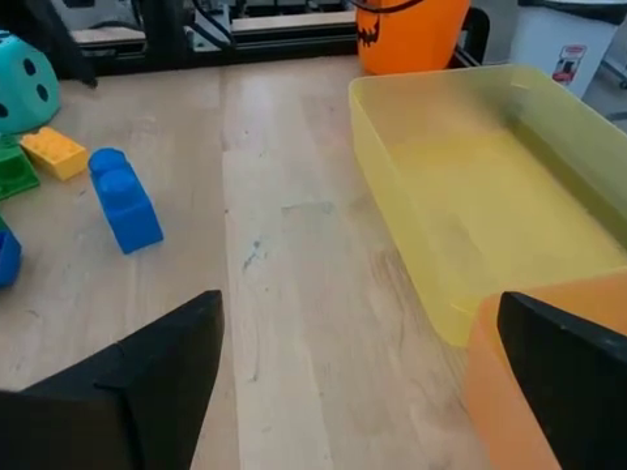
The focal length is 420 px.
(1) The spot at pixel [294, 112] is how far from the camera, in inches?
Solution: Its depth is about 18.3 inches.
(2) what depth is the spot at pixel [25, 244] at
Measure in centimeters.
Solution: Approximately 32.7 centimeters.
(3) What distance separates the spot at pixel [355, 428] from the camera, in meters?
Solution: It's about 0.225 meters away.
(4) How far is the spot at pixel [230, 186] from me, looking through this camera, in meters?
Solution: Its depth is about 0.374 meters.
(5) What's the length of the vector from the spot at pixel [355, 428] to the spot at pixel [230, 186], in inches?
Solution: Close to 9.1 inches.
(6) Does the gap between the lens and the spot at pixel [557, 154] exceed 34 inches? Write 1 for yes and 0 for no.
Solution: 0
